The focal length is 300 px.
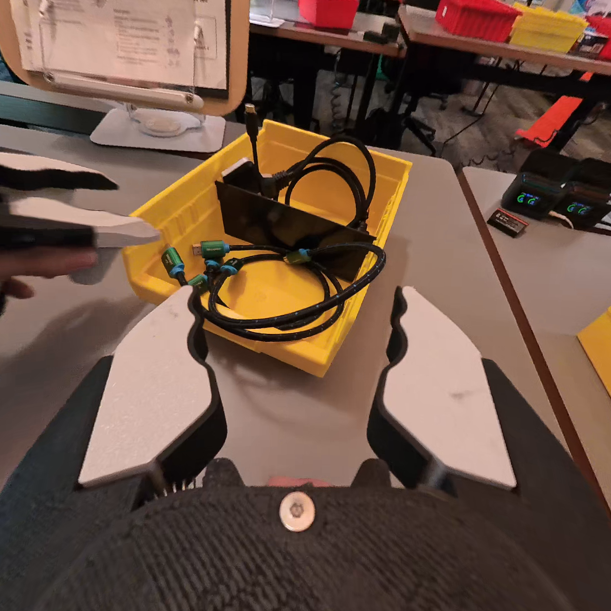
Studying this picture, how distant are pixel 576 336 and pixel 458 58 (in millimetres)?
1607

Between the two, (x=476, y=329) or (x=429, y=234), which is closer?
(x=476, y=329)

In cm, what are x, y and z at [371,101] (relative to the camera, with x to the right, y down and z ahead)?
(60.3, -189.6, 276.5)

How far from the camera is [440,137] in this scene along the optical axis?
8.520 ft

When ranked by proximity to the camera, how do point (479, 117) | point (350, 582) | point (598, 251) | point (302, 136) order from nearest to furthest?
1. point (350, 582)
2. point (302, 136)
3. point (598, 251)
4. point (479, 117)

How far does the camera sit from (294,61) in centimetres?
147.6

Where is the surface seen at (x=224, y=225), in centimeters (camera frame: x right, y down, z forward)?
(-10.7, -10.6, 38.8)

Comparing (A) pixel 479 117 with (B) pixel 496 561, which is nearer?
(B) pixel 496 561

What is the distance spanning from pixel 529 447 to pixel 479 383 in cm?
1.8

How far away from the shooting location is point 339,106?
2.666 m

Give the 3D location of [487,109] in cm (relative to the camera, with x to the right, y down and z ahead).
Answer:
(193.9, -210.2, 322.4)

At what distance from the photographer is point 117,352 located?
86mm

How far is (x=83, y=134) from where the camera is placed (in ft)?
1.732

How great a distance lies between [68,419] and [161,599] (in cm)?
4.6

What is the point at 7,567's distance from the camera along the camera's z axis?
4.6cm

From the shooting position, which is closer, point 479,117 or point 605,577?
point 605,577

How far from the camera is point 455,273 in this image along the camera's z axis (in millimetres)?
423

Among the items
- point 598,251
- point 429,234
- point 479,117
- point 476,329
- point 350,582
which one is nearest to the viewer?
point 350,582

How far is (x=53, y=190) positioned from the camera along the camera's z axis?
0.233m

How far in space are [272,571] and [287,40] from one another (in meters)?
1.898

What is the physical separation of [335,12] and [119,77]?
1.411 metres

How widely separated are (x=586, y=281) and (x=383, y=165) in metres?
0.353

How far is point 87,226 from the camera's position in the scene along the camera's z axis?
19.2 centimetres
